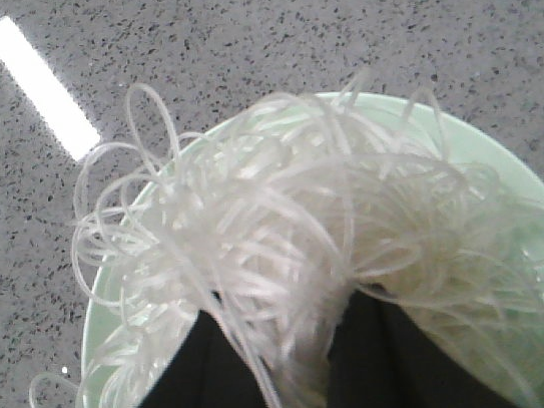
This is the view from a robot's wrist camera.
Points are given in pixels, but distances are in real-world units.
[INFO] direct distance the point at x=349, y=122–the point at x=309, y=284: 2 inches
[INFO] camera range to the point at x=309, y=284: 4 inches
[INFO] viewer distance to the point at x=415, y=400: 3 inches
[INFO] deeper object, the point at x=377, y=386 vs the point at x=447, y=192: the point at x=447, y=192
